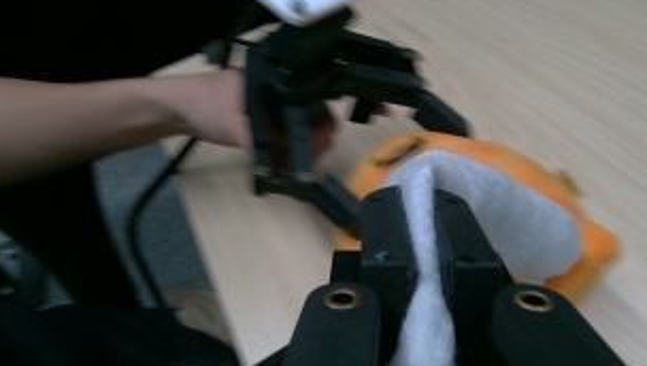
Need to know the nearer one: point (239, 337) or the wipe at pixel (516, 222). the wipe at pixel (516, 222)
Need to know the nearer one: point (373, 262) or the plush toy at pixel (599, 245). point (373, 262)
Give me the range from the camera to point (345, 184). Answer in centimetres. 36.9 centimetres
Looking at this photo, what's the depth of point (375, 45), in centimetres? 29.0 centimetres
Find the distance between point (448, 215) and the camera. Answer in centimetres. 8.9 centimetres
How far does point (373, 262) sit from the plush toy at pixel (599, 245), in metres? 0.195 metres
